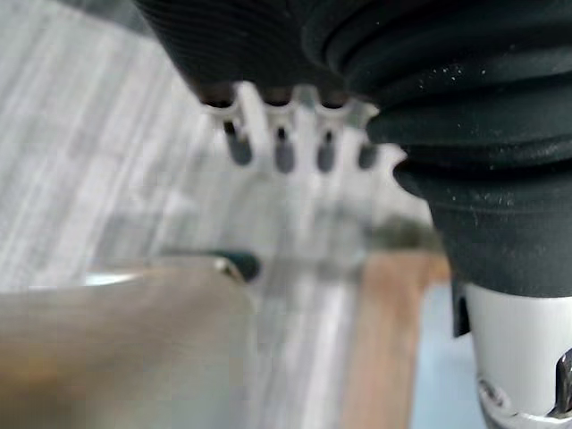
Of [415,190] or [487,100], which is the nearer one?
[487,100]

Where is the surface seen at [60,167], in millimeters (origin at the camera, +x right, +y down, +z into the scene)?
(-367, -88, 423)

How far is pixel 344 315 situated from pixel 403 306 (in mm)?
137

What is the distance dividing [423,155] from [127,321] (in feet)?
0.498

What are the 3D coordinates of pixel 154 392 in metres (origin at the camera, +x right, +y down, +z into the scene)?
(-0.060, 0.073, 0.117)

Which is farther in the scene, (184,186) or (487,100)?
(184,186)

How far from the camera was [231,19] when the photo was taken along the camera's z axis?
0.073m

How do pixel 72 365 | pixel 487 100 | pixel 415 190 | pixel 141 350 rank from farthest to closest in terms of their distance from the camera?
pixel 141 350 → pixel 72 365 → pixel 415 190 → pixel 487 100

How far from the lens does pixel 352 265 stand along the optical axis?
0.543 m

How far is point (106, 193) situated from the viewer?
1.434 ft

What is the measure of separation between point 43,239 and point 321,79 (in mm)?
502

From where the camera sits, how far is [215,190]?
0.483m

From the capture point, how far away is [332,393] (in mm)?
507

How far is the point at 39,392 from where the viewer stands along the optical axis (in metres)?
0.082

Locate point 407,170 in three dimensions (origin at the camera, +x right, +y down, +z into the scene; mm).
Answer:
(32, -15, 76)

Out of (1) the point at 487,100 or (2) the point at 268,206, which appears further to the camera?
(2) the point at 268,206

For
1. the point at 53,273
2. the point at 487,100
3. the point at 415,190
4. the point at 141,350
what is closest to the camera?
the point at 487,100

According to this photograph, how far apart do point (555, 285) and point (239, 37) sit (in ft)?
0.351

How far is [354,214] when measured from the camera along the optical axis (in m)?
0.556

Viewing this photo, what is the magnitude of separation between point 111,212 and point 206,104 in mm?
405

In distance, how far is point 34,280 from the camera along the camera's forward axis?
15.63 inches

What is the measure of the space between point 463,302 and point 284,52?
0.101m

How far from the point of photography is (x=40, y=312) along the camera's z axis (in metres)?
0.121
